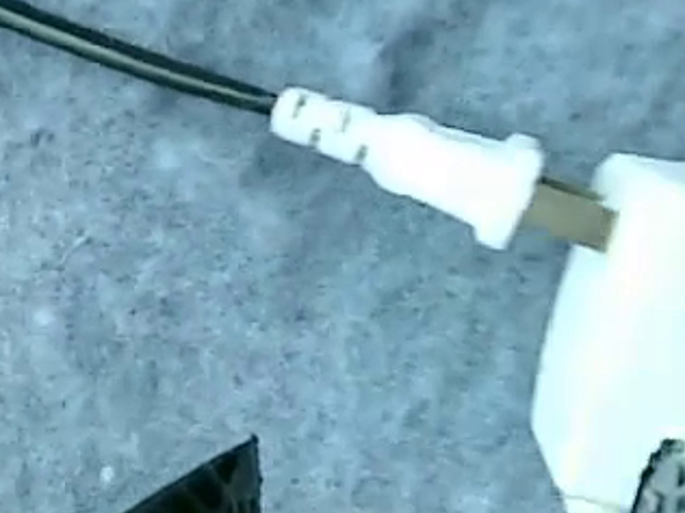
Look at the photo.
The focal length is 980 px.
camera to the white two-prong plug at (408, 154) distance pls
13.8 centimeters

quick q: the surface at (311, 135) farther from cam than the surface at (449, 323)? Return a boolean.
False

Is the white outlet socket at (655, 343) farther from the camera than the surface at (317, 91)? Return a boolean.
False

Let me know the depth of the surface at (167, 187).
15.9 centimeters

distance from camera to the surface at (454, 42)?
15.1 centimeters

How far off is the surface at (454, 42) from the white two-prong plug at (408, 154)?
2.4 centimeters

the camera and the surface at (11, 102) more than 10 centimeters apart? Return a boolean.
True

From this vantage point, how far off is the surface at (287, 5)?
15.1 centimeters

